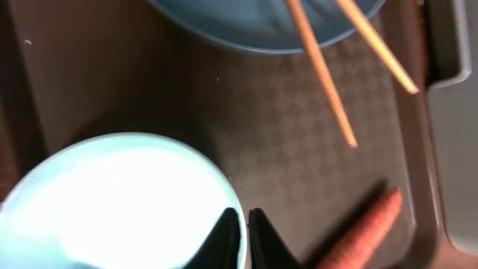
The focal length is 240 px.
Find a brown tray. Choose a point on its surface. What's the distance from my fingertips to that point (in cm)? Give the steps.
Where the fingertips would meet: pixel (238, 220), depth: about 9.5 cm
Brown tray: pixel (125, 75), depth: about 16.2 cm
Ahead = object depth - fingertip depth = 16.2 - 9.5 = 6.7 cm
Right of the fingertips: about -7.7 cm
Down from the fingertips: about -7.3 cm
Distance = sqrt(ahead^2 + right^2 + down^2) = sqrt(6.7^2 + (-7.7)^2 + (-7.3)^2) = 12.5 cm
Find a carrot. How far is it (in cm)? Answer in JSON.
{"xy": [349, 256], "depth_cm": 18.4}
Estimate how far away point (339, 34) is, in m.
0.148
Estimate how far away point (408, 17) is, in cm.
22.0
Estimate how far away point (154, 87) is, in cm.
16.6
